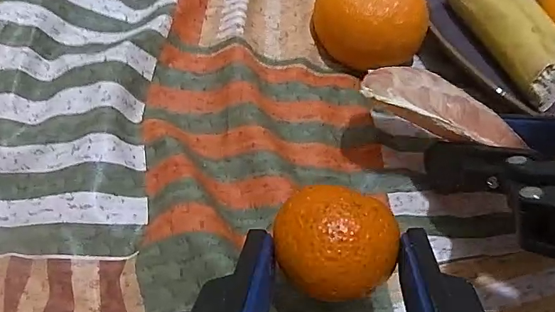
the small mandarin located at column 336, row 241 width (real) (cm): 3.3
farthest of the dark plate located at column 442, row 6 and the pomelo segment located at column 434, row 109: dark plate
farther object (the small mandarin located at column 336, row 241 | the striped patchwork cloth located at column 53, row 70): striped patchwork cloth
